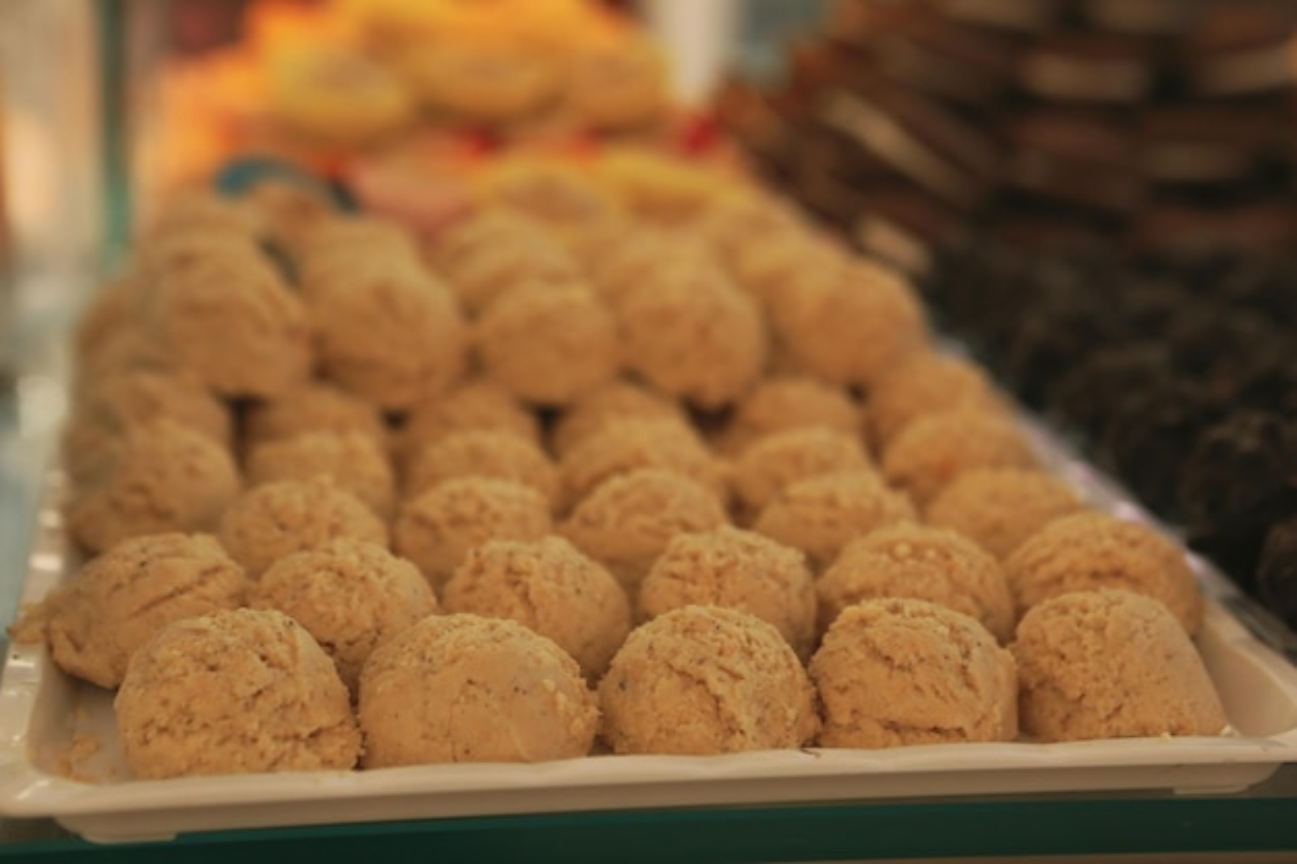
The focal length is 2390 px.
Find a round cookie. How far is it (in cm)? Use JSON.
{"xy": [235, 701], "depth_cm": 44.5}
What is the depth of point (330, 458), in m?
0.565
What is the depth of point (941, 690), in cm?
46.5
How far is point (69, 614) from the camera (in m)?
0.492
